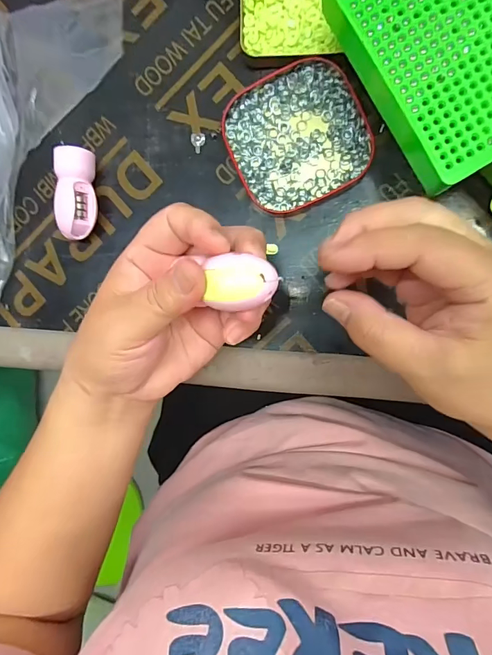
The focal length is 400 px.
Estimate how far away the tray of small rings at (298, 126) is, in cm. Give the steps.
Edge pixels: (233, 165), (361, 104)
Physical size ≈ 10.8 cm
Size in pixels = √((361 - 233)² + (165 - 104)²) = 142 px
Distance = focal length · physical size / size in pixels = 400 · 10.8 / 142 = 30.4 cm
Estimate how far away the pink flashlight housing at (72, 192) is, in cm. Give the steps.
Edge pixels: (74, 145), (76, 241)
Physical size ≈ 7.6 cm
Size in pixels = √((76 - 74)² + (241 - 145)²) = 96 px
Distance = focal length · physical size / size in pixels = 400 · 7.6 / 96 = 31.7 cm
